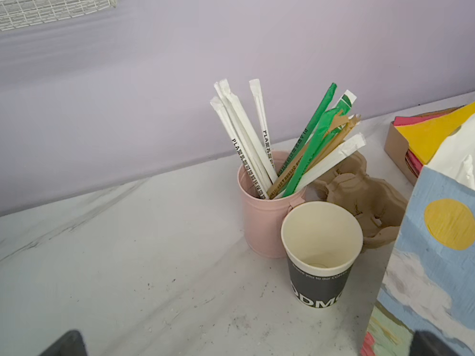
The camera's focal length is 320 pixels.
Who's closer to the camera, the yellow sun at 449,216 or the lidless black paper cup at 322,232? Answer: yellow sun
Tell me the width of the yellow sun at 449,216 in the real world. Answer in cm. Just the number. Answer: 3
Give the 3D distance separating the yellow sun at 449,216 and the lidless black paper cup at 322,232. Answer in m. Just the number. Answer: 0.22
